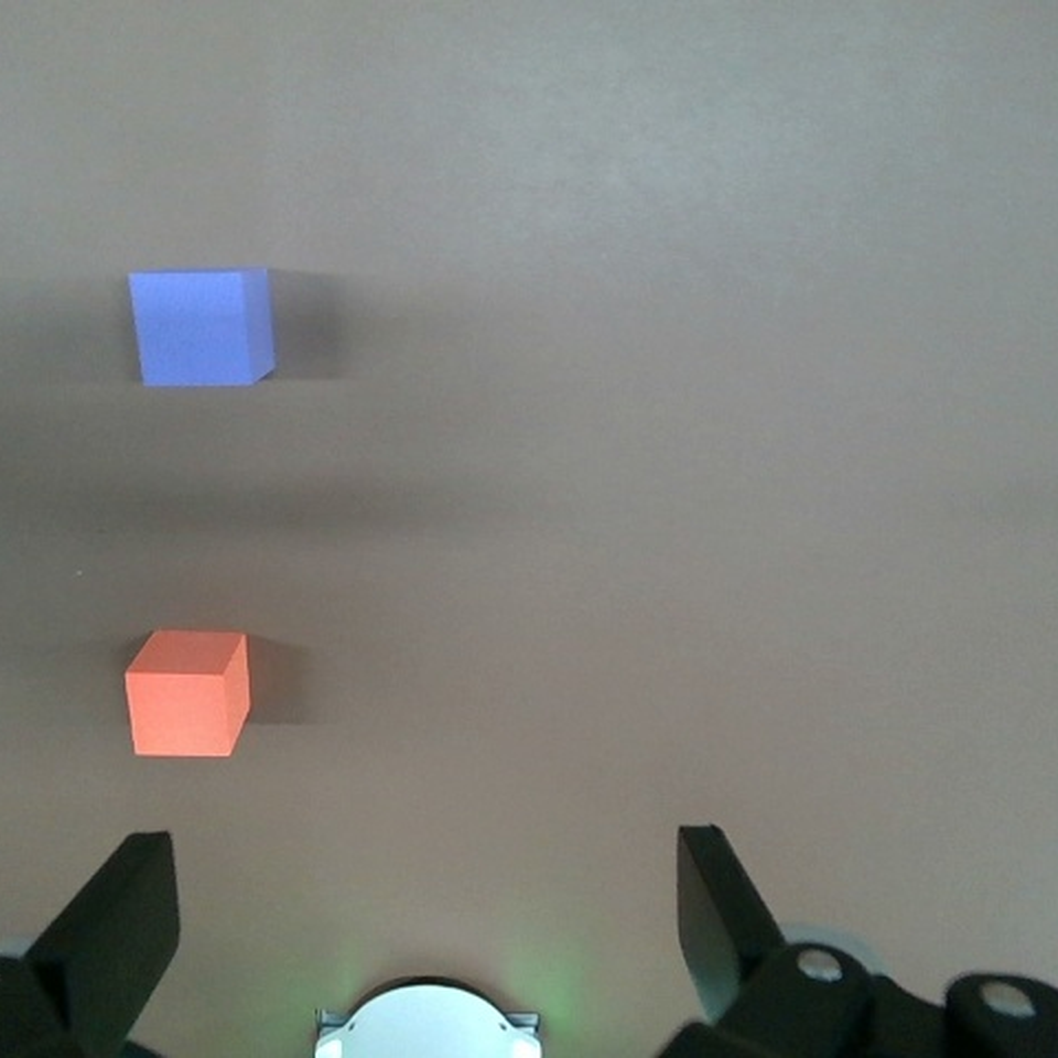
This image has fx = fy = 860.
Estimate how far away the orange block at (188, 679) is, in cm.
56.6
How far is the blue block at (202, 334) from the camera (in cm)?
45.3
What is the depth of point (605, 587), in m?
0.575
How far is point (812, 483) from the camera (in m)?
0.549
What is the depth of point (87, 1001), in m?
0.116
